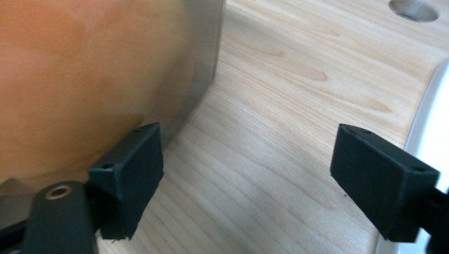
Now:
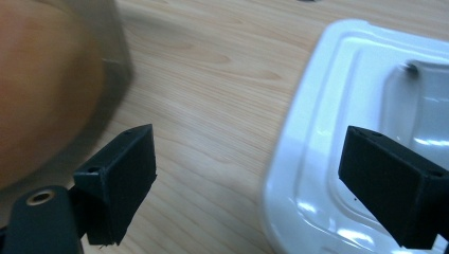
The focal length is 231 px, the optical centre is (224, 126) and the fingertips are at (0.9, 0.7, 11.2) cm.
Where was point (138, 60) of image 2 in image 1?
[223, 61]
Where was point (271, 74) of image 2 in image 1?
[379, 105]
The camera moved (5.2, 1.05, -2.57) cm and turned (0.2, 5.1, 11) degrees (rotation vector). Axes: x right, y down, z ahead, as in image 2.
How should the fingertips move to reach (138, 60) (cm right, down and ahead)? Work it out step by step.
Same point in image 1: (223, 61)
Lens distortion: small
With the camera's turn undone = (223, 61) rotated by (-0.2, -5.1, -11) degrees = (190, 65)
Disparity in x = 190 - 138 = 52 px
Pixels from centre = 190 - 224 = -34 px
Depth = (focal length * move right - pixels from centre * move ahead) / disparity = (231 * 5.2 - (-34) * (-2.57)) / 52 = (1201.2 - 87.38) / 52 = 1113.82 / 52 = 21.4 cm
Right of the camera = (x - centre x) * depth / focal length = (138 - 224) * 21.4 / 231 = -8.0 cm
Down from the camera = (y - centre y) * depth / focal length = (60 - 126) * 21.4 / 231 = -6.1 cm
From the fingertips = (right, down, depth) - fingertips = (-8.0, -6.1, 21.4) - (0.9, 0.7, 11.2) = (-8.9, -6.8, 10.2) cm
Is that point where the fingertips would close? no
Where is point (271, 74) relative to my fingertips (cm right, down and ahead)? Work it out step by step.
Same point in image 1: (379, 105)
Lens distortion: small
With the camera's turn undone = (379, 105) rotated by (-0.2, -5.1, -11) degrees = (345, 81)
Disparity in x = 345 - 271 = 74 px
Pixels from centre = 345 - 224 = 121 px
Depth = (focal length * move right - pixels from centre * move ahead) / disparity = (231 * 5.2 - 121 * (-2.57)) / 74 = (1201.2 - (-310.97)) / 74 = 1512.17 / 74 = 20.4 cm
Right of the camera = (x - centre x) * depth / focal length = (271 - 224) * 20.4 / 231 = 4.2 cm
Down from the camera = (y - centre y) * depth / focal length = (74 - 126) * 20.4 / 231 = -4.6 cm
From the fingertips = (right, down, depth) - fingertips = (4.2, -4.6, 20.4) - (0.9, 0.7, 11.2) = (3.3, -5.3, 9.2) cm
Is that point where the fingertips would close? no
